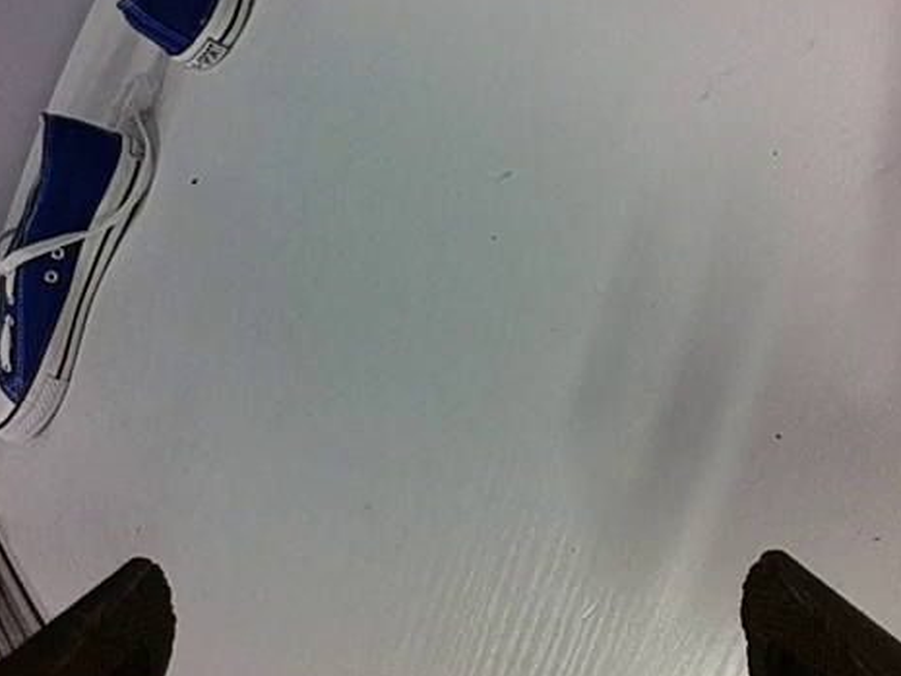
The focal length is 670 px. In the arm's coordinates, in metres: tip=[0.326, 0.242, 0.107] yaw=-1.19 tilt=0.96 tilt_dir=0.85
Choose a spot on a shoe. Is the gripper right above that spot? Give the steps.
Shoe: pixel (190, 8)
Going straight down, the gripper lands at: (671, 542)
Offset right in the picture ≈ -0.240 m
Offset up in the picture ≈ 0.293 m
Picture right, in the arm's axes = (cos(yaw), sin(yaw)) = (cos(-1.19), sin(-1.19)) = (0.372, -0.928)
Picture up, in the arm's axes = (-sin(yaw), cos(yaw)) = (0.928, 0.372)
Move = offset right * picture right + offset up * picture up = -0.240 * (0.372, -0.928) + 0.293 * (0.928, 0.372) = (0.183, 0.332) m
Goal = tip + move = (0.326, 0.242) + (0.183, 0.332) = (0.509, 0.574) m
Length of the move = sqrt(0.183^2 + 0.332^2) = 0.379 m
Lined up (within 0.02 m)? 0.379 >= 0.02, so no
